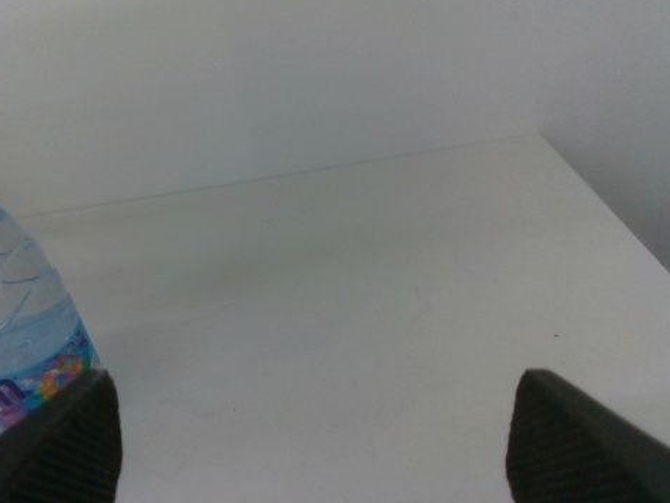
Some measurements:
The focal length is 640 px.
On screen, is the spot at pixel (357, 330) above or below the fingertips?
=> above
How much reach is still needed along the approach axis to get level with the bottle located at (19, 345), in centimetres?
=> around 19.0 cm
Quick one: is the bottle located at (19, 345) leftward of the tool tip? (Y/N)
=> Y
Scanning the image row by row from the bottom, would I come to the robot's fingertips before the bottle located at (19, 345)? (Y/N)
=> Y
